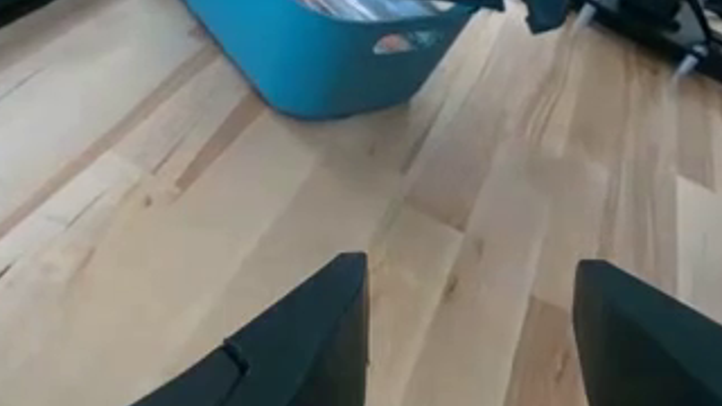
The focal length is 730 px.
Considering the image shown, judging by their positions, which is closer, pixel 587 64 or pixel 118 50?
pixel 118 50

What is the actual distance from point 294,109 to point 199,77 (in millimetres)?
61

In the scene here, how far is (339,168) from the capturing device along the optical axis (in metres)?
0.410

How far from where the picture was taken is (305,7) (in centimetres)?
36.8

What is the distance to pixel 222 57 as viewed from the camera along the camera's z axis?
1.471ft

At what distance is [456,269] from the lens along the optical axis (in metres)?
0.383

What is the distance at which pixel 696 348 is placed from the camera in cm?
7.3

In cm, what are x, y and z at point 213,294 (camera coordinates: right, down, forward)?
(-6.3, 3.9, 32.4)

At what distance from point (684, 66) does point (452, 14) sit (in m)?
0.349

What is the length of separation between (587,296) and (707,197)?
18.87 inches

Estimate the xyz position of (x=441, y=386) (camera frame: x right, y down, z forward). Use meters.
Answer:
(0.036, 0.081, 0.326)

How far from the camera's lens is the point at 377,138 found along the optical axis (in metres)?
0.441

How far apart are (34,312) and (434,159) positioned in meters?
0.240

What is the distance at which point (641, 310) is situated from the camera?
0.083 m

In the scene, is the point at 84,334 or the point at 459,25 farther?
the point at 459,25

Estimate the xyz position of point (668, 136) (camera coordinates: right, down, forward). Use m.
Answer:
(0.246, -0.053, 0.565)

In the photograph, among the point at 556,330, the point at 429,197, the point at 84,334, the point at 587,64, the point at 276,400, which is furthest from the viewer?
the point at 587,64

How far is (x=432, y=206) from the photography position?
0.413 meters

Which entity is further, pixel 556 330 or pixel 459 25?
pixel 459 25

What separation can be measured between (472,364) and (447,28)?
0.636 feet

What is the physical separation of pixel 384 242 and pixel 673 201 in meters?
0.239

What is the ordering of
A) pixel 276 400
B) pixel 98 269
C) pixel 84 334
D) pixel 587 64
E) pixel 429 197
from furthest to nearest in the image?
pixel 587 64, pixel 429 197, pixel 98 269, pixel 84 334, pixel 276 400

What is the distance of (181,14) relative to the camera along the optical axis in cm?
46.7
